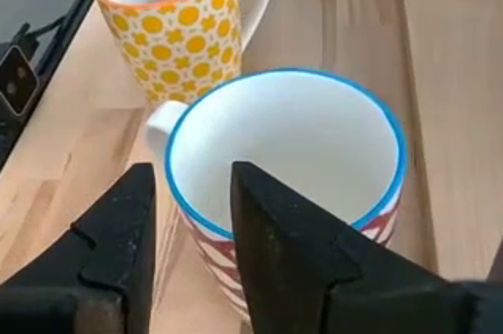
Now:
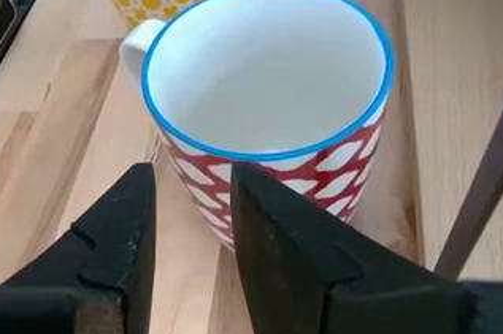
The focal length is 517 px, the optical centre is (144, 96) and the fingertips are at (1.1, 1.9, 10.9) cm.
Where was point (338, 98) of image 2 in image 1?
[354, 184]
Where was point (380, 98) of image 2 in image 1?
[394, 186]
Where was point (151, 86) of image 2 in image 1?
[174, 168]
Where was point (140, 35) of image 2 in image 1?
[163, 117]
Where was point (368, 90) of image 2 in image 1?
[382, 177]
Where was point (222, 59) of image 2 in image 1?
[241, 141]
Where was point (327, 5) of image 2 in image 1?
[340, 92]
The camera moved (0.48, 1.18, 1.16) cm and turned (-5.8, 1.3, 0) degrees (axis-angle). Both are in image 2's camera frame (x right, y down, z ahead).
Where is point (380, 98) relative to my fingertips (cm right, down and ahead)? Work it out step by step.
In image 1: (394, 186)
Lens distortion: small
With the camera's turn undone = (394, 186) rotated by (5.8, -1.3, 0) degrees = (377, 132)
Parallax in y = 132 - 98 = 34 px
Pixels from centre = 132 - 96 = 36 px
Depth = (focal length * move down - pixels from centre * move ahead) / parallax = (517 * 1.18 - 36 * 1.16) / 34 = (610.06 - 41.76) / 34 = 568.3 / 34 = 16.7 cm
Right of the camera = (x - centre x) * depth / focal length = (380 - 144) * 16.7 / 517 = 7.6 cm
Down from the camera = (y - centre y) * depth / focal length = (98 - 96) * 16.7 / 517 = 0.1 cm
Offset = (right, down, depth) - fingertips = (7.6, 0.1, 16.7) - (1.1, 1.9, 10.9) = (6.5, -1.8, 5.8) cm
Would closing now pinch that exact spot? no
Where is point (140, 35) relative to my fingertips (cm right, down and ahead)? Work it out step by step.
In image 1: (163, 117)
Lens distortion: small
With the camera's turn undone = (163, 117) rotated by (5.8, -1.3, 0) degrees = (151, 65)
Parallax in y = 65 - 35 = 30 px
Pixels from centre = 65 - 96 = -31 px
Depth = (focal length * move down - pixels from centre * move ahead) / parallax = (517 * 1.18 - (-31) * 1.16) / 30 = (610.06 - (-35.96)) / 30 = 646.02 / 30 = 21.5 cm
Right of the camera = (x - centre x) * depth / focal length = (140 - 144) * 21.5 / 517 = -0.2 cm
Down from the camera = (y - centre y) * depth / focal length = (35 - 96) * 21.5 / 517 = -2.5 cm
Offset = (right, down, depth) - fingertips = (-0.2, -2.5, 21.5) - (1.1, 1.9, 10.9) = (-1.3, -4.4, 10.6) cm
Would closing now pinch that exact spot? no
